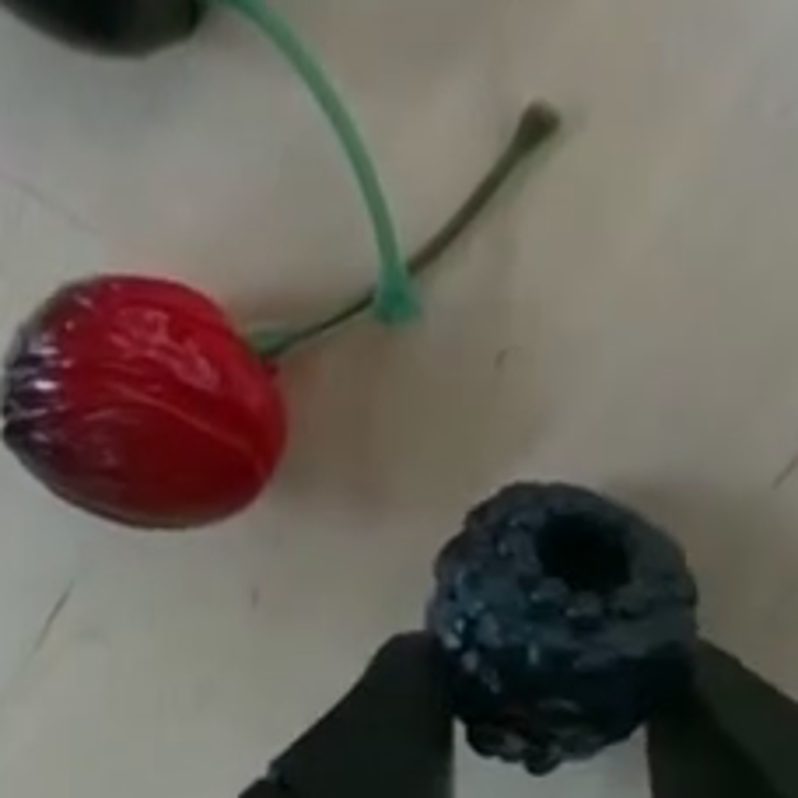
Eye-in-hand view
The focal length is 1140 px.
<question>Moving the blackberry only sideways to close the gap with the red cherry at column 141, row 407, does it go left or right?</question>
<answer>left</answer>
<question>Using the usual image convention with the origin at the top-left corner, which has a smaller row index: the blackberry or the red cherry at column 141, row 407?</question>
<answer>the red cherry</answer>
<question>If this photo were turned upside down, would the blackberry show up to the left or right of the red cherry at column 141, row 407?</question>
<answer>left</answer>
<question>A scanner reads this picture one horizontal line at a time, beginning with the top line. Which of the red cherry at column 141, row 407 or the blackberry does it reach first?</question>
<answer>the red cherry</answer>
